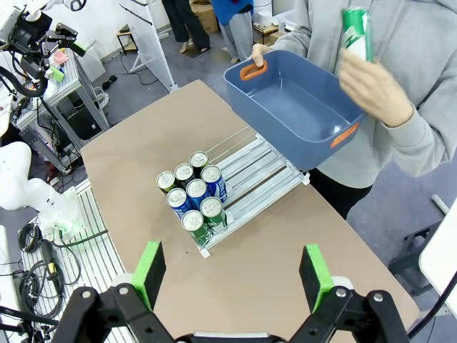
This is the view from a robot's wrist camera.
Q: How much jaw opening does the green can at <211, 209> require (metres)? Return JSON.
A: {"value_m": 0.049}
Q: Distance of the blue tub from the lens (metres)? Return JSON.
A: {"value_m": 0.597}
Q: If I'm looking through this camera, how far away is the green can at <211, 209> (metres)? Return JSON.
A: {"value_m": 0.592}
